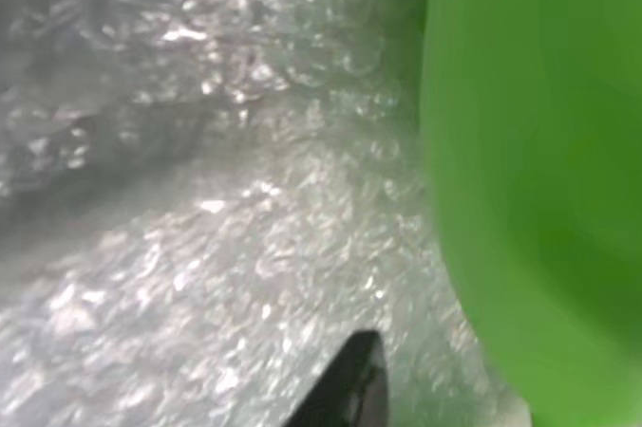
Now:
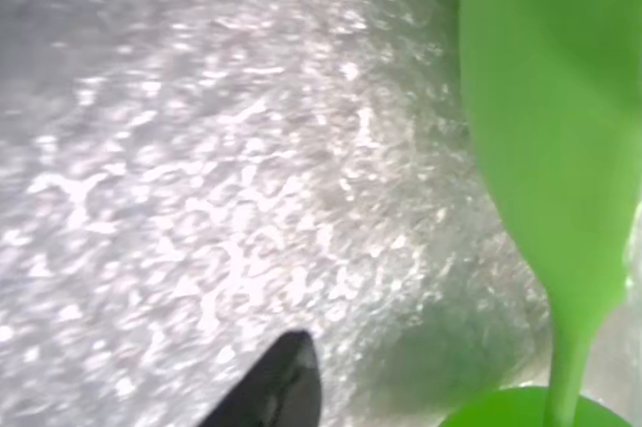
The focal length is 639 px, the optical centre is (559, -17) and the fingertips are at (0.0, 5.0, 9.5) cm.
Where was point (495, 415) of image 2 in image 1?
out of view
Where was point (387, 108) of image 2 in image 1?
[317, 184]
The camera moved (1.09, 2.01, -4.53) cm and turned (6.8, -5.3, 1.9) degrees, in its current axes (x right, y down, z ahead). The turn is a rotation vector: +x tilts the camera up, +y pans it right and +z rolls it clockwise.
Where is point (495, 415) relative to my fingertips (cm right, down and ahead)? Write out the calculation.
Match in image 1: out of view, so can't triangulate
Depth ≈ 17.7 cm
Right of the camera ≈ -1.8 cm
Down from the camera ≈ 11.2 cm
Offset = (right, down, depth) − fingertips = (-1.8, 11.2, 17.7) − (0.0, 5.0, 9.5) = (-1.8, 6.2, 8.2) cm
Between the fingers? no
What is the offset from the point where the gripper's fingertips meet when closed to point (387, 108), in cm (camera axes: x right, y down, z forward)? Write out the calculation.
Match in image 1: (317, 184)
Lens distortion: small
With the camera's turn undone = (317, 184) rotated by (-6.8, 5.3, -1.9) degrees = (381, 271)
Disparity in y = 271 − 108 = 163 px
Pixels from centre = 271 − (-17) = 288 px
Depth = (focal length × move down − pixels from centre × move ahead) / disparity = (639 × 2.01 − 288 × (-4.53)) / 163 = (1284.39 − (-1304.64)) / 163 = 2589.03 / 163 = 15.9 cm
Right of the camera ≈ -4.2 cm
Down from the camera ≈ 2.9 cm
Offset = (right, down, depth) − fingertips = (-4.2, 2.9, 15.9) − (0.0, 5.0, 9.5) = (-4.2, -2.1, 6.4) cm
Between the fingers? no
